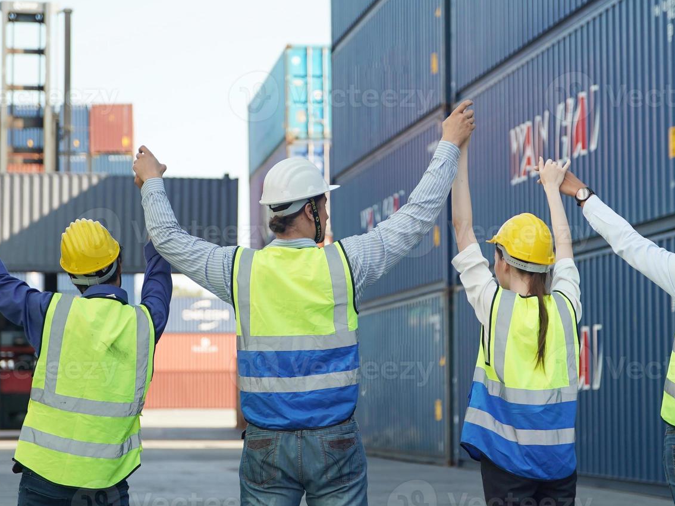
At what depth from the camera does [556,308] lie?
365cm

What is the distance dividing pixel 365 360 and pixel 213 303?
156ft

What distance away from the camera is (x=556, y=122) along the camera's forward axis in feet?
44.0

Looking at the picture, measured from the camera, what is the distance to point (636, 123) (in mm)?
11509

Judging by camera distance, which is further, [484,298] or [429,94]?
[429,94]

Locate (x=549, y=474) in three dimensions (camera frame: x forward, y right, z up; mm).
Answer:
(3563, 726, -761)

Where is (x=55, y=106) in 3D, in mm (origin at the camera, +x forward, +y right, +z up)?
(28699, -7667, 3991)

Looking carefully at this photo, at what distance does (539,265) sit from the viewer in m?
3.72

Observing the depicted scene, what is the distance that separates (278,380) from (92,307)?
2.68ft

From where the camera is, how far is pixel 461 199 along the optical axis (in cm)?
392

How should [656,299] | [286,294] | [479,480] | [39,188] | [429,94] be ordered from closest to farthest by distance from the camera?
[286,294]
[656,299]
[479,480]
[429,94]
[39,188]

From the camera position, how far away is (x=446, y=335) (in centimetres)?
1682

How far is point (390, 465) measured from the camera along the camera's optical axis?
690 inches

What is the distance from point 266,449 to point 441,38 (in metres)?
14.9

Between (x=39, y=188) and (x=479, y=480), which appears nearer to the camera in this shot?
(x=479, y=480)

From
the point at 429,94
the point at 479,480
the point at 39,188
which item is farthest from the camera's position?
the point at 39,188

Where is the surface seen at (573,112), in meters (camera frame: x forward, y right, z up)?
(12.98, 2.95, 1.76)

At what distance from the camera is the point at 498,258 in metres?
3.83

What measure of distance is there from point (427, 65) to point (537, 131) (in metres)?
4.65

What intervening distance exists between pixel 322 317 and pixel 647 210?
336 inches

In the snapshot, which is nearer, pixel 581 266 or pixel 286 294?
pixel 286 294

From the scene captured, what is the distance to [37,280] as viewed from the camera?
176 feet

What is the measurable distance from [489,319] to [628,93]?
869 centimetres
